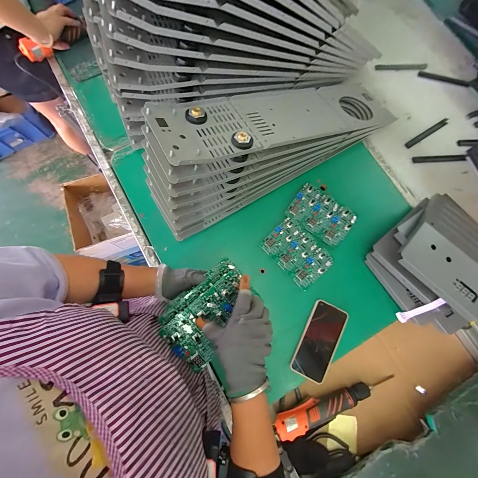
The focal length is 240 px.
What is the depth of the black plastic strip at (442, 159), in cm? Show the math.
Opposite edges: (411, 160), (466, 158)
Actual span: about 14.4 cm
Span in the image = sqrt((466 - 411)^2 + (160 - 158)^2) = 55 px
Depth = focal length * actual span / span in the image = 240 * 14.4 / 55 = 62.8 cm
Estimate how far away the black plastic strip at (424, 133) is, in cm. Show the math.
Opposite edges: (404, 147), (447, 120)
Actual span: about 13.7 cm
Span in the image = sqrt((447 - 404)^2 + (147 - 120)^2) = 51 px
Depth = focal length * actual span / span in the image = 240 * 13.7 / 51 = 64.5 cm
